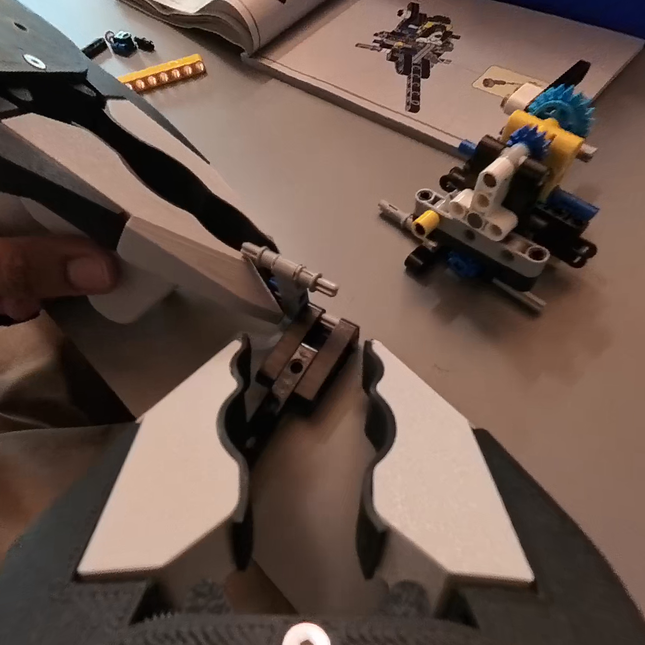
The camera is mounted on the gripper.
Does the surface at <530, 249> lie farther from the camera than the surface at <101, 351>? Yes or no?
Answer:
no
From where this photo was taken, how far away is the surface at <101, 281>?
Answer:
14.4 centimeters
Can you tell me which is farther away, the surface at <424, 205> or the surface at <489, 181>?
Answer:
the surface at <424, 205>
In this image, which is closer: the surface at <432, 264> or the surface at <575, 571>?
Answer:
the surface at <575, 571>
Let me check the distance from the surface at <101, 281> to the surface at <489, 181>.
Answer:
13.8 centimeters
